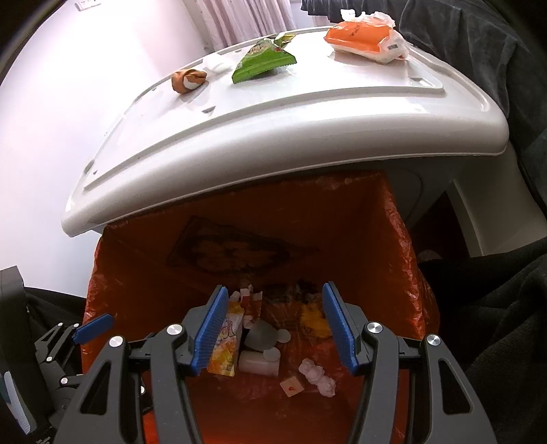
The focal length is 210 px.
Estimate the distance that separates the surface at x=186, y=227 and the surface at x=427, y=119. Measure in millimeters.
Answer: 254 mm
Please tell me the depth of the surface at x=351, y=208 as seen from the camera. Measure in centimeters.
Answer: 18.5 cm
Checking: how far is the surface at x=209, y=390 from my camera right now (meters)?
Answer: 0.342 m
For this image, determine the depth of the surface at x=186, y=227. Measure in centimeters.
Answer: 22.6 cm
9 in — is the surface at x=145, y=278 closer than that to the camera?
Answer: No
